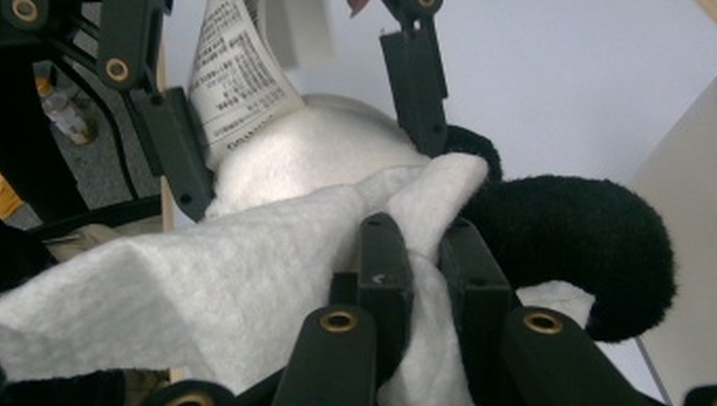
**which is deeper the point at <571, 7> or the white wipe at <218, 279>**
point at <571, 7>

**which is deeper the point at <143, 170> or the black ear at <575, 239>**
point at <143, 170>

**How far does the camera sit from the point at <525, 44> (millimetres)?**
415

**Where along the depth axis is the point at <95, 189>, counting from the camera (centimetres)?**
114.4

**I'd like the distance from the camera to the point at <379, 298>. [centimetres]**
7.4

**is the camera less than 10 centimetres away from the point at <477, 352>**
Yep.

